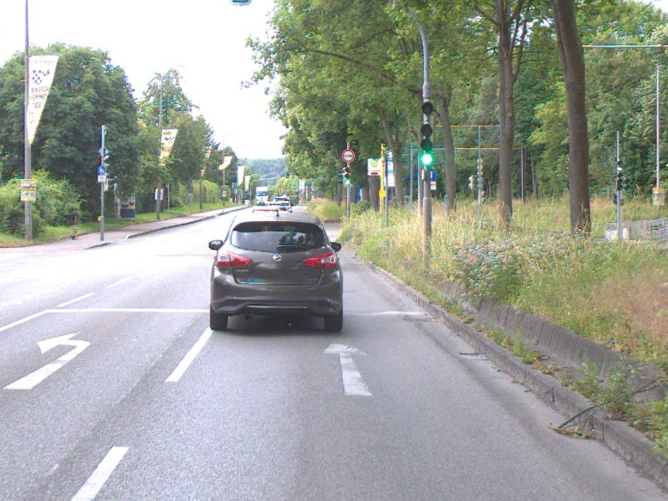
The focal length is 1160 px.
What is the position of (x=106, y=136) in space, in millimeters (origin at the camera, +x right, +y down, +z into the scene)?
(-10842, -5168, 54980)

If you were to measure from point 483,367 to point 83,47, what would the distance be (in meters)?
57.1

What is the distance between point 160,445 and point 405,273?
55.0 feet

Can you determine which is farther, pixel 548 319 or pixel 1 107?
pixel 1 107

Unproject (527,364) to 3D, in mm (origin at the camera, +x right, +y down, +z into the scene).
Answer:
(1848, 1043, 11158)

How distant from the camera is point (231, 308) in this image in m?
14.5

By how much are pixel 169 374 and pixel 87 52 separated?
5693 cm

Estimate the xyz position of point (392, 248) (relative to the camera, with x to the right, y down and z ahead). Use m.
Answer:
(1.62, -0.05, 32.29)

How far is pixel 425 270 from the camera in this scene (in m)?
21.9

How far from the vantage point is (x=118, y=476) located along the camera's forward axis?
22.4 feet

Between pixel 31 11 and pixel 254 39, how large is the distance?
18249 millimetres

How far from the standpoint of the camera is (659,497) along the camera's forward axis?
659 cm

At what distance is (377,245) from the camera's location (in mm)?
35362

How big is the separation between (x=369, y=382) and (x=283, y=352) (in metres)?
2.43

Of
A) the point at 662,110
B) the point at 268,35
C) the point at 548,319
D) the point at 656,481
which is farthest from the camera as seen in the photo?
the point at 662,110

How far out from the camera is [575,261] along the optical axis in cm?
1366

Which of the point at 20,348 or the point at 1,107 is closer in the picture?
the point at 20,348

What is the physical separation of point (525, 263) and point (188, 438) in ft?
28.2

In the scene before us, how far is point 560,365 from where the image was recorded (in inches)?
416

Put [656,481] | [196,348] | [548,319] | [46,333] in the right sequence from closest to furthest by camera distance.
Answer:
1. [656,481]
2. [548,319]
3. [196,348]
4. [46,333]

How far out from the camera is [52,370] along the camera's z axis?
11436mm

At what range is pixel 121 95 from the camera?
2588 inches

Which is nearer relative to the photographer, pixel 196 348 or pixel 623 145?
pixel 196 348
